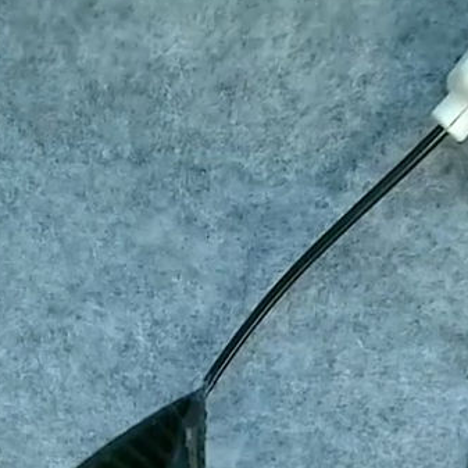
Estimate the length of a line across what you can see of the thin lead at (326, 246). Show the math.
True span ~ 9.4 cm
Endpoints: (203, 381), (437, 126)
Span in the image = sqrt((437 - 203)**2 + (381 - 126)**2) = 346 px
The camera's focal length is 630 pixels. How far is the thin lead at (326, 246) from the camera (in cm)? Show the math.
Distance from the camera = focal length * true span / span in the image = 630 * 9.4 / 346 = 17.1 cm
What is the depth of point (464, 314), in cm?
17.0
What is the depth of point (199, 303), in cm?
19.1
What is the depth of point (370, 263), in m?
0.174
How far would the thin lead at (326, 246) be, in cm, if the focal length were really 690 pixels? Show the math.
Distance from the camera = focal length * true span / span in the image = 690 * 9.4 / 346 = 18.7 cm
